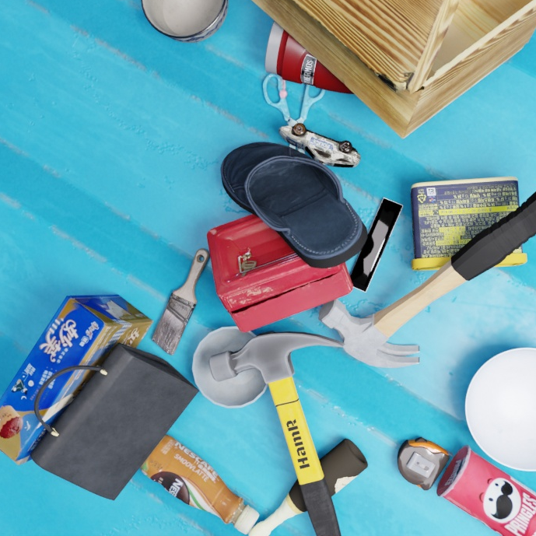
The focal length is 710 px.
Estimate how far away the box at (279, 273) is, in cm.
88.8
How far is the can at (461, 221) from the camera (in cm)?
88.8
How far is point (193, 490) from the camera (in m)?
0.909
